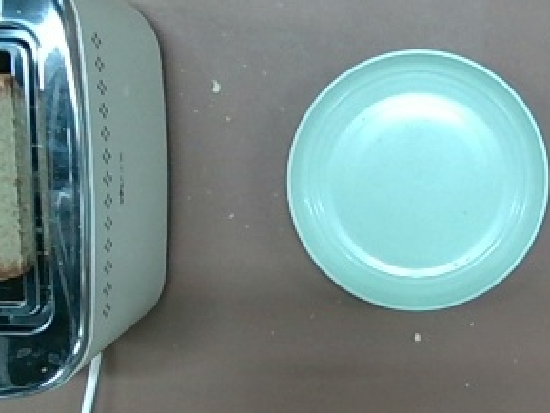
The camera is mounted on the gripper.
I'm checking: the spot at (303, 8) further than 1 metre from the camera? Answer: No
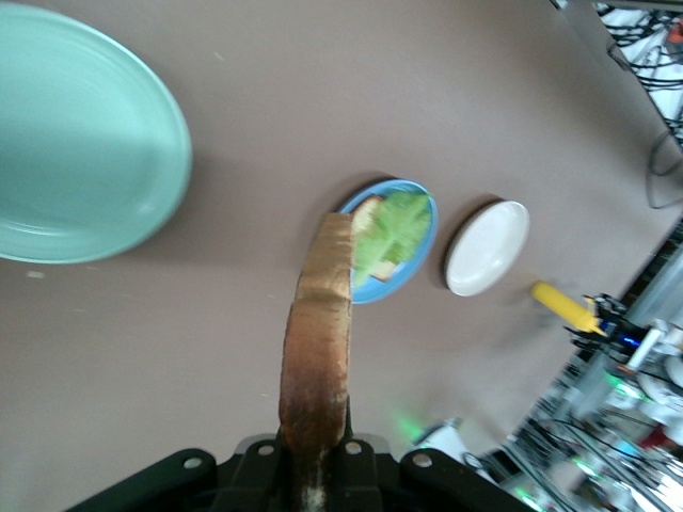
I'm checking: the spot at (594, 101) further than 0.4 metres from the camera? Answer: Yes
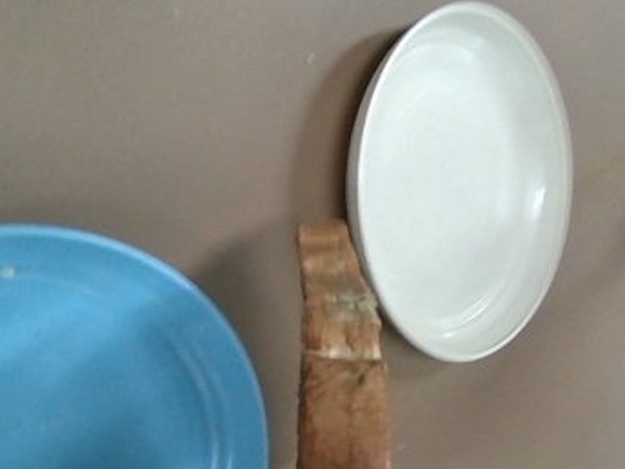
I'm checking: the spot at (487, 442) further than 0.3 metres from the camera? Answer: Yes
